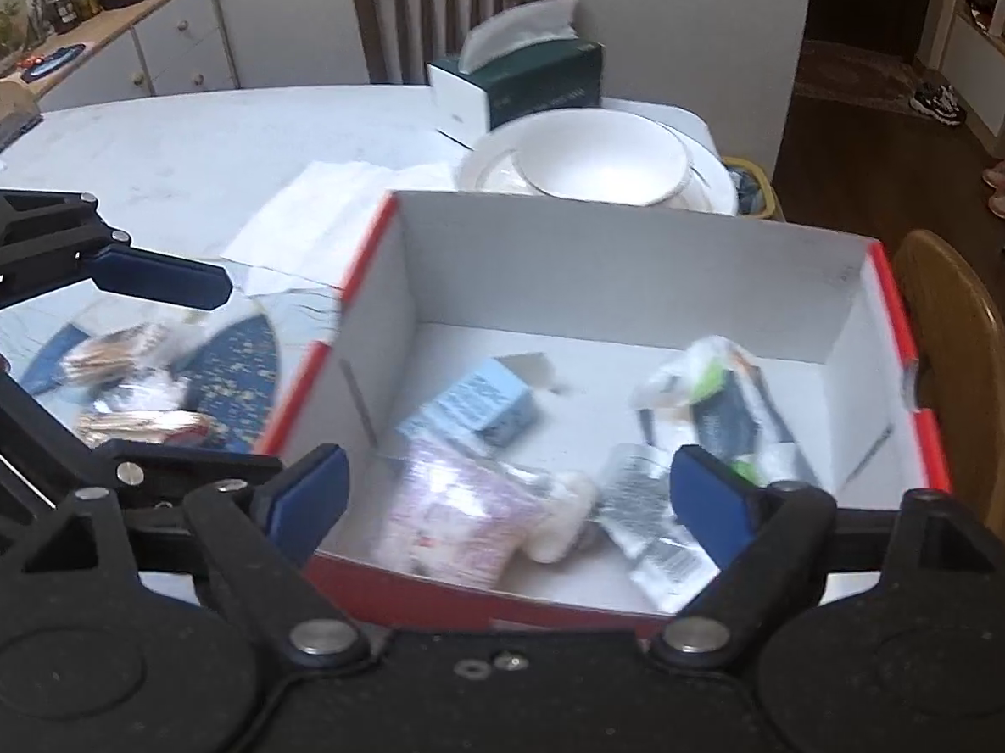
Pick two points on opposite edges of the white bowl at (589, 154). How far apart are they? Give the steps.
Actual span: about 11.4 cm
Edges: (517, 147), (689, 164)
Span in the image = sqrt((689 - 517)^2 + (164 - 147)^2) = 173 px
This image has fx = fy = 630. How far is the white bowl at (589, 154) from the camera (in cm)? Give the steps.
Distance from the camera = focal length * actual span / span in the image = 630 * 11.4 / 173 = 41.5 cm
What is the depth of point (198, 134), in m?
0.633
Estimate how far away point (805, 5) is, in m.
1.072
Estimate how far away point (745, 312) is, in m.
0.361
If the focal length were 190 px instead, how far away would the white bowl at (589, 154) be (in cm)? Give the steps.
Distance from the camera = focal length * actual span / span in the image = 190 * 11.4 / 173 = 12.5 cm
